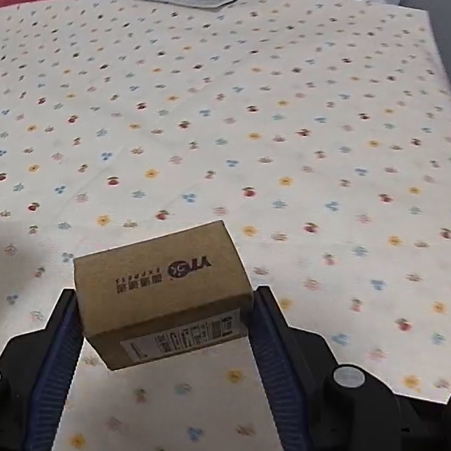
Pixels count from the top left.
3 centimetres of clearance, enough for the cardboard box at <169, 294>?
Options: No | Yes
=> No
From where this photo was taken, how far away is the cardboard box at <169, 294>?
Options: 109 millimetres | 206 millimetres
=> 109 millimetres
